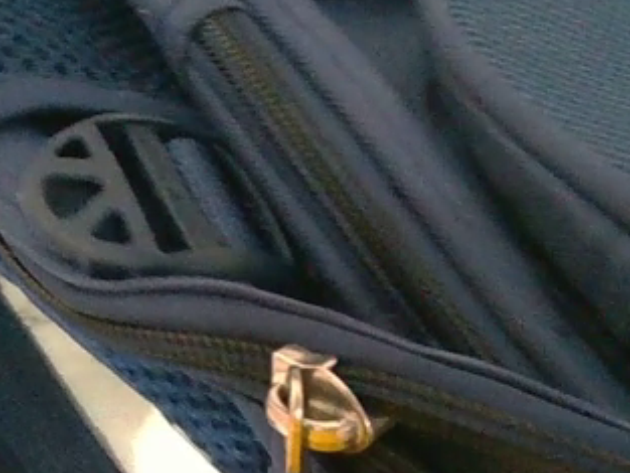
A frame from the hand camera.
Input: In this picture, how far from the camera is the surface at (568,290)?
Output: Approx. 10 centimetres
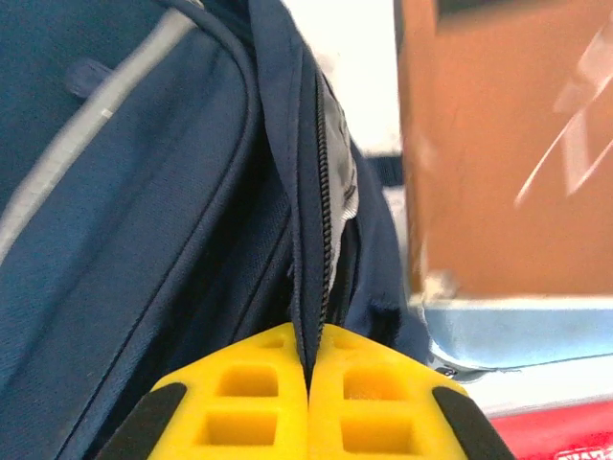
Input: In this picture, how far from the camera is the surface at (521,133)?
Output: Approx. 8 centimetres
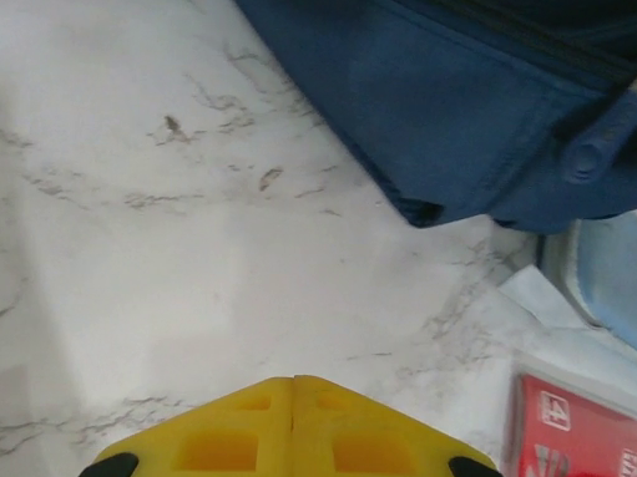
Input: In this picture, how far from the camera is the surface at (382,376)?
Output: Approx. 23 centimetres
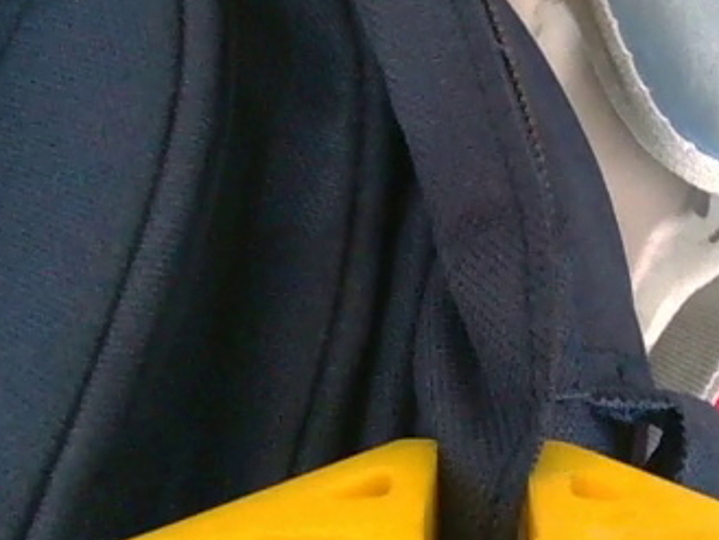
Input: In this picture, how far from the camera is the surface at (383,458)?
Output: Approx. 9 centimetres
